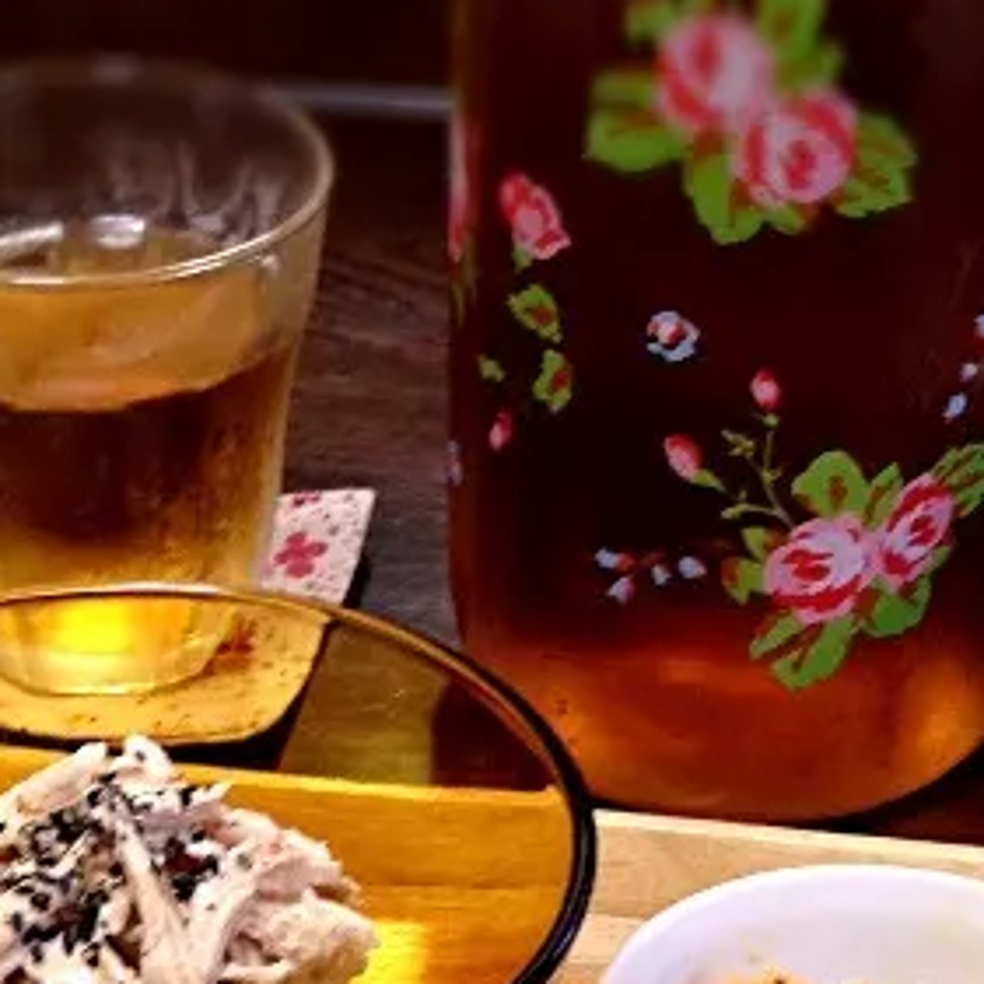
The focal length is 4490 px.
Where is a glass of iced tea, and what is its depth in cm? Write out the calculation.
Pixel: (85, 334)
Opposite edges: (71, 61), (113, 684)
Apparent size = sqrt((113 - 71)^2 + (684 - 61)^2) = 624 px
Real size ≈ 10.6 cm
Distance from the camera = focal length * real size / apparent size = 4490 * 10.6 / 624 = 76.3 cm
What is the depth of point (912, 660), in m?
0.69
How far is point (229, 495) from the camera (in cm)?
76.6
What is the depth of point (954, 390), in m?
0.65
